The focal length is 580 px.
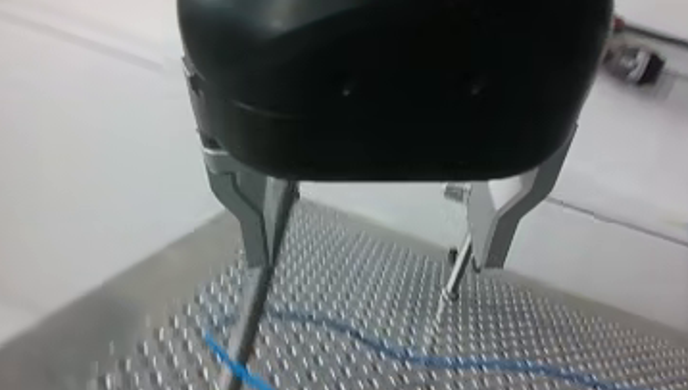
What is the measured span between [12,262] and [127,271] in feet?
3.930

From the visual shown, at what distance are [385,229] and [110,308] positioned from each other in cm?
40.8

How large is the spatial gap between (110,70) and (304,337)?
1037mm

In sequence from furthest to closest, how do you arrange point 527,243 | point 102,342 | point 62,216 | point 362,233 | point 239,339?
point 62,216, point 527,243, point 362,233, point 102,342, point 239,339

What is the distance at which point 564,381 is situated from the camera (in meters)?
0.481

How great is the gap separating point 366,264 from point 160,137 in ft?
2.698

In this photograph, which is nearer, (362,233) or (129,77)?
(362,233)

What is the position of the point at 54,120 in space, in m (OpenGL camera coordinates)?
(-0.653, 0.169, -1.321)

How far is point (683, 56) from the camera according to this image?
126.6 centimetres

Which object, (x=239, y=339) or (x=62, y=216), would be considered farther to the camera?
(x=62, y=216)

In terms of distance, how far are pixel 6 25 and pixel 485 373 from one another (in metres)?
1.307

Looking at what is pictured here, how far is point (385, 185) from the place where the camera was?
1194 millimetres

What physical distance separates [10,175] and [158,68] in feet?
1.565

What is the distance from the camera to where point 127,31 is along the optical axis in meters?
1.524

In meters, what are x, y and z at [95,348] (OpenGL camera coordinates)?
(-0.146, -0.090, -0.337)

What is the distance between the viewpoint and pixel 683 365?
0.597 meters

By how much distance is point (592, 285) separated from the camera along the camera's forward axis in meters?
1.155

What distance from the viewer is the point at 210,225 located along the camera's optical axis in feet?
1.871

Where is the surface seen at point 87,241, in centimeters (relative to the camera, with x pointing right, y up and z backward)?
(-60.9, -11.0, -137.4)

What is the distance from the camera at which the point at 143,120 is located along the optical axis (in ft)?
4.182

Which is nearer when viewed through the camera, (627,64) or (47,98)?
(627,64)

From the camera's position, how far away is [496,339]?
0.522 metres

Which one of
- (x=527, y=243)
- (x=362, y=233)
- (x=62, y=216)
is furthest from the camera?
(x=62, y=216)
